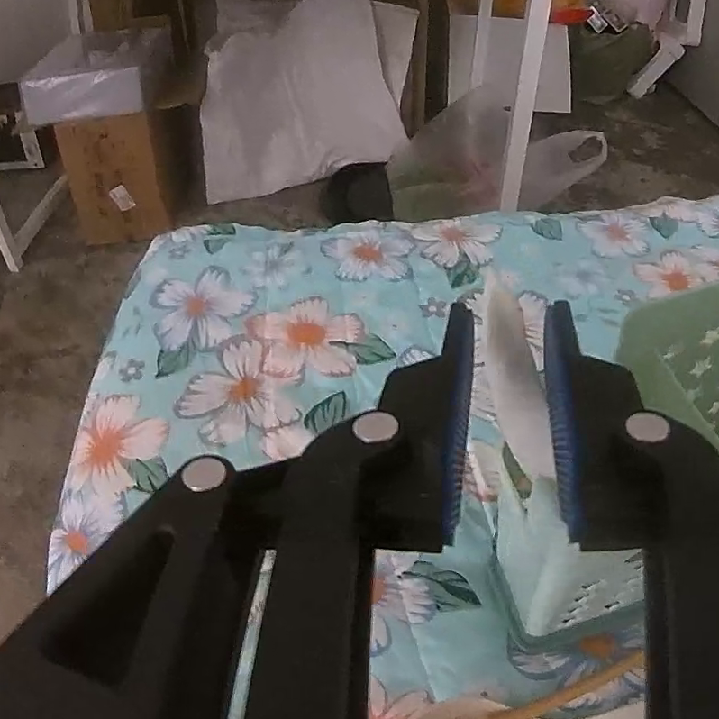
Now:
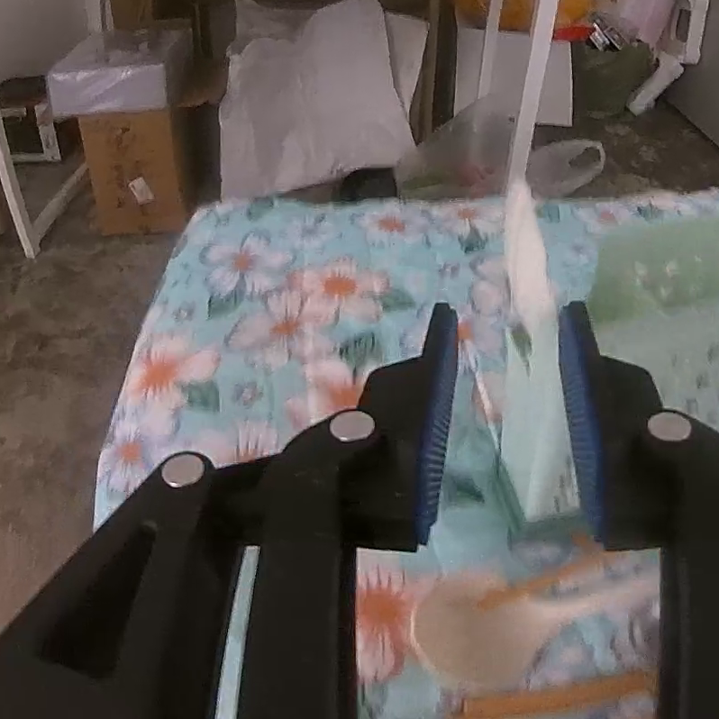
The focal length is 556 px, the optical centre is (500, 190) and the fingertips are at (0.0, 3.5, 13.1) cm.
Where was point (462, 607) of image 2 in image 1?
out of view
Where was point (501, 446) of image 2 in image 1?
[497, 540]
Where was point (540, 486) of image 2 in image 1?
[542, 606]
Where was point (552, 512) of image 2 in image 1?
[559, 627]
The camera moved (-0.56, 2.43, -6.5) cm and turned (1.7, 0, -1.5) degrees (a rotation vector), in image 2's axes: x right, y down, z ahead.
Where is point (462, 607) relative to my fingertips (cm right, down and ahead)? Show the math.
Same point in image 1: out of view, so can't triangulate
Depth by eye ≈ 18.4 cm
Right of the camera ≈ -1.6 cm
Down from the camera ≈ 17.5 cm
From the fingertips = (right, down, depth) - fingertips = (-1.6, 17.5, 18.4) - (0.0, 3.5, 13.1) = (-1.6, 14.0, 5.3) cm
Would closing now pinch that exact spot? no
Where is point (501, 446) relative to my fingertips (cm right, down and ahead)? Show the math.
Same point in image 1: (497, 540)
Lens distortion: too large to triangulate
Depth by eye ≈ 25.7 cm
Right of the camera ≈ 0.0 cm
Down from the camera ≈ 12.8 cm
From the fingertips = (right, down, depth) - fingertips = (0.0, 12.8, 25.7) - (0.0, 3.5, 13.1) = (0.0, 9.3, 12.6) cm
Would closing now pinch that exact spot? no
